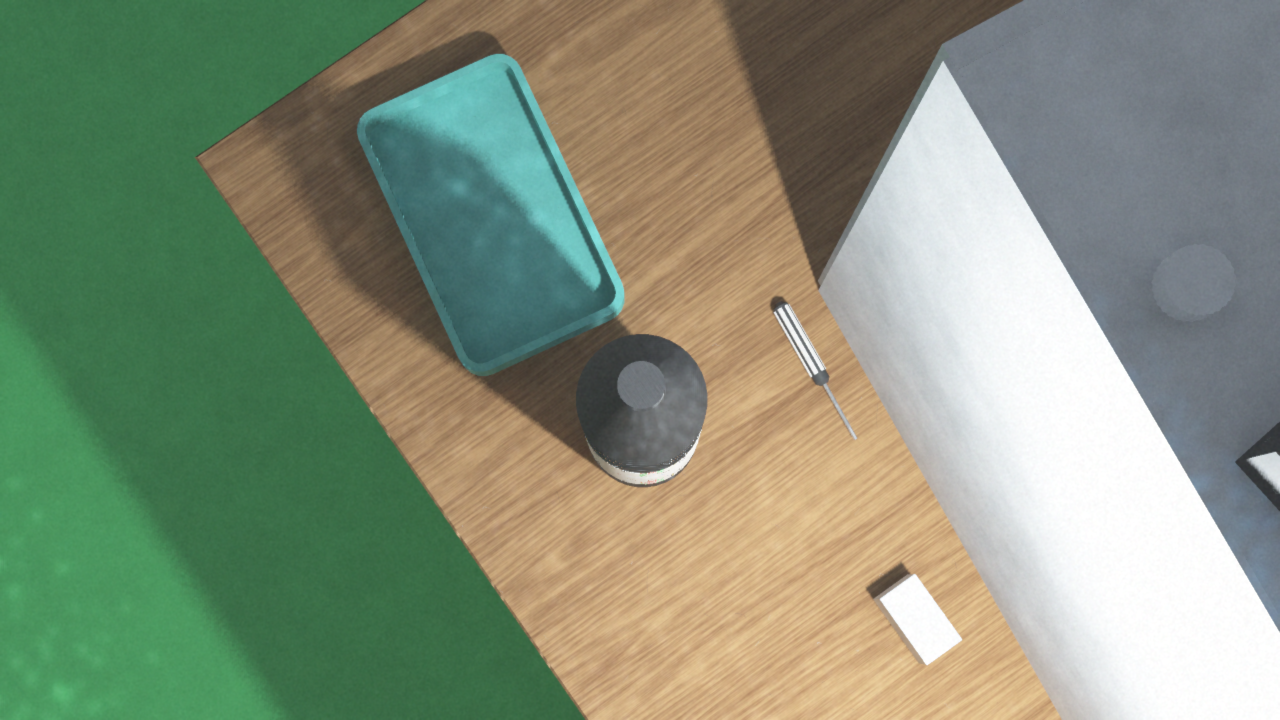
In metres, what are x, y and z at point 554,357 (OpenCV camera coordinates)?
(-0.068, -0.002, 1.438)

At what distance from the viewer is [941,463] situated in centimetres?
132.9

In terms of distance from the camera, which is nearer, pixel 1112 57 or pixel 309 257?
pixel 1112 57

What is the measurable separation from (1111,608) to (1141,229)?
1.059 ft

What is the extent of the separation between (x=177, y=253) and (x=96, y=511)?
1.133 feet

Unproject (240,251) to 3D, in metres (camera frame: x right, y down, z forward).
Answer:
(-0.517, -0.140, 2.328)

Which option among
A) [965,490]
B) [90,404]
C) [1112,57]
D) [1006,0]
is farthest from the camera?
[90,404]

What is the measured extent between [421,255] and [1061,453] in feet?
2.032

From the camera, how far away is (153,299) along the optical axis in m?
2.320

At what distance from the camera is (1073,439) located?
3.132 ft

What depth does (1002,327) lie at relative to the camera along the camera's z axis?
3.196 ft

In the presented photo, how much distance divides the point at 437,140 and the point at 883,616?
521mm

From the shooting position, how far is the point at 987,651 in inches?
55.32

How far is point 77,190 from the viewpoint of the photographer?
92.13 inches

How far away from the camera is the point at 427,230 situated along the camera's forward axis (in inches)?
57.05

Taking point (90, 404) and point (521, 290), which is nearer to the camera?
point (521, 290)

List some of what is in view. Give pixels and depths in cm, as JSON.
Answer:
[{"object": "box", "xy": [917, 619], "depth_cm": 136.6}, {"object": "bottle", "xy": [642, 408], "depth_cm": 111.9}]

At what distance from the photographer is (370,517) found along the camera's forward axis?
7.485 ft
